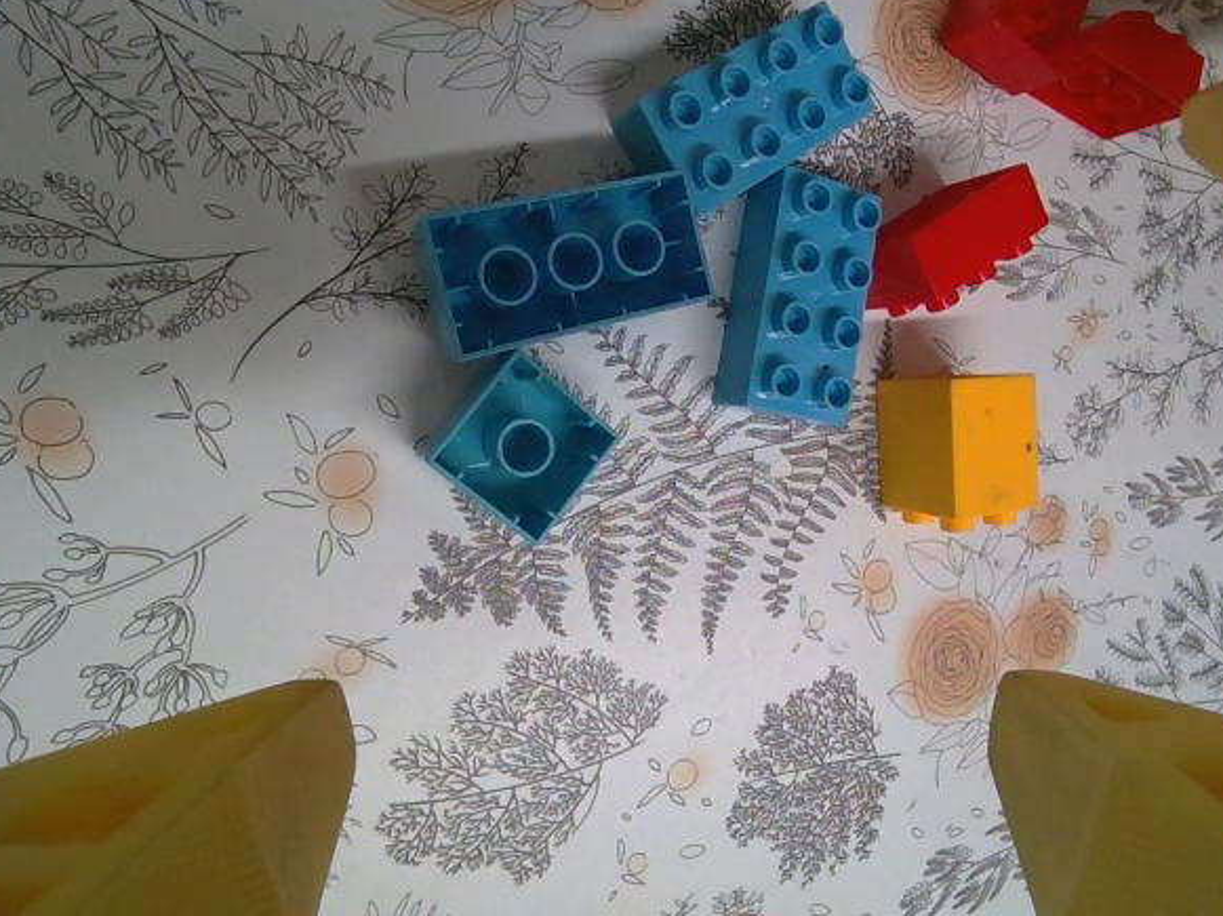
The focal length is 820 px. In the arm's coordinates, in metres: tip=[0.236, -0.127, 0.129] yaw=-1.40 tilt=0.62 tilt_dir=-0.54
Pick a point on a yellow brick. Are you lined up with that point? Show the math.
Yellow brick: at (958, 451)
Going straight down, the gripper lands at: (468, 559)
Offset right in the image ~ 0.126 m
Offset up in the image ~ 0.023 m
Image right, in the arm's axes = (cos(yaw), sin(yaw)) = (cos(-1.40), sin(-1.40)) = (0.170, -0.985)
Image up, in the arm's axes = (-sin(yaw), cos(yaw)) = (0.985, 0.170)
Move = offset right * image right + offset up * image up = 0.126 * (0.170, -0.985) + 0.023 * (0.985, 0.170) = (0.044, -0.120) m
New position = tip + move = (0.236, -0.127) + (0.044, -0.120) = (0.280, -0.247) m
Length of the move = sqrt(0.044**2 + (-0.120)**2) = 0.128 m
Lined up (within 0.02 m)? 0.128 >= 0.02, so no
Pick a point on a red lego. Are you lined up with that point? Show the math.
Red lego: at (1019, 5)
Going straight down, the gripper lands at: (468, 559)
Offset right in the image ~ 0.156 m
Offset up in the image ~ 0.152 m
Image right, in the arm's axes = (cos(yaw), sin(yaw)) = (cos(-1.40), sin(-1.40)) = (0.170, -0.985)
Image up, in the arm's axes = (-sin(yaw), cos(yaw)) = (0.985, 0.170)
Move = offset right * image right + offset up * image up = 0.156 * (0.170, -0.985) + 0.152 * (0.985, 0.170) = (0.176, -0.128) m
New position = tip + move = (0.236, -0.127) + (0.176, -0.128) = (0.412, -0.255) m
Length of the move = sqrt(0.176**2 + (-0.128)**2) = 0.218 m
Lined up (within 0.02 m)? 0.218 >= 0.02, so no
